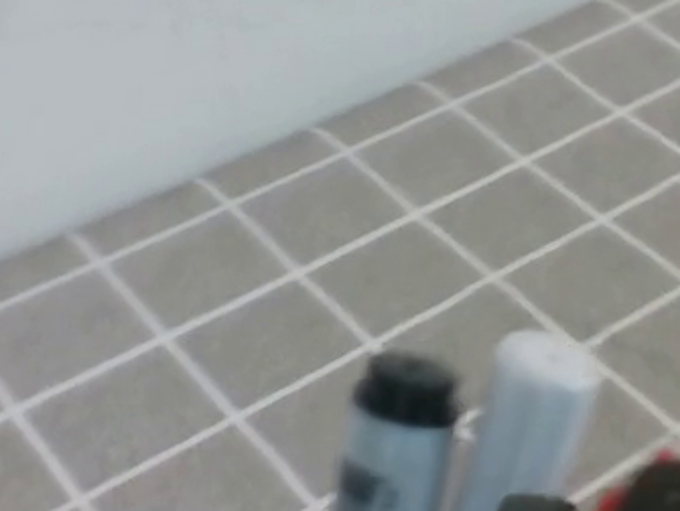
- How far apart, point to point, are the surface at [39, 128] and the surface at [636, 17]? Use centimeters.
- about 27.7 cm
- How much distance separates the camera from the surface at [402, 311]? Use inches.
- about 16.8 in
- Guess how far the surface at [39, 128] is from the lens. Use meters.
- about 0.440 m
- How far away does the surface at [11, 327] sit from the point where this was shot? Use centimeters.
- about 43.5 cm
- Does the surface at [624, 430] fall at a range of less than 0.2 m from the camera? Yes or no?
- no
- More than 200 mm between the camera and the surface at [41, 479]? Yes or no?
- yes
